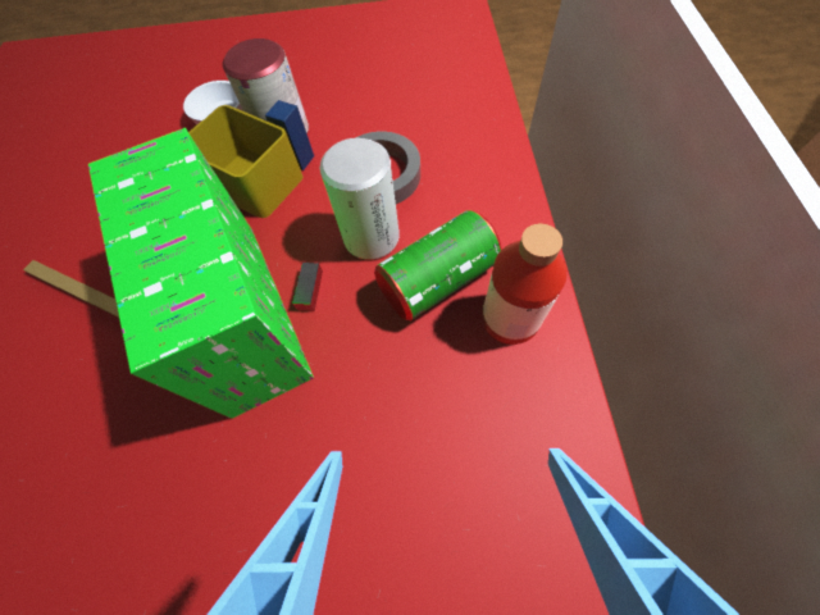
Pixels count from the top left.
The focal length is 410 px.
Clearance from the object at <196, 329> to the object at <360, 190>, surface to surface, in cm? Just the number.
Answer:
9.1
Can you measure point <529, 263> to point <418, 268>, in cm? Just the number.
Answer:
11.4
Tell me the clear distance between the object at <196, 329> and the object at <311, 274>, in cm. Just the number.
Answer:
1.2
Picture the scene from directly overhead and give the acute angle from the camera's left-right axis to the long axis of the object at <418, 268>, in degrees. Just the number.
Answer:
35
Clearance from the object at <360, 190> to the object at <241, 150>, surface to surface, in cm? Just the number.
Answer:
9.9
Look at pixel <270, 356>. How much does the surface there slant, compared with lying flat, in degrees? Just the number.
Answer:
90
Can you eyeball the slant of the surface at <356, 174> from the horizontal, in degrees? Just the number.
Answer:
0
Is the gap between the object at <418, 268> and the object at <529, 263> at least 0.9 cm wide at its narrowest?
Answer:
Yes
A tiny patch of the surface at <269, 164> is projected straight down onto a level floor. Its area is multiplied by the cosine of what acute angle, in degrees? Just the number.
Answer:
90
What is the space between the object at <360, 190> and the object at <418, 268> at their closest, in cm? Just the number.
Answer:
2.8
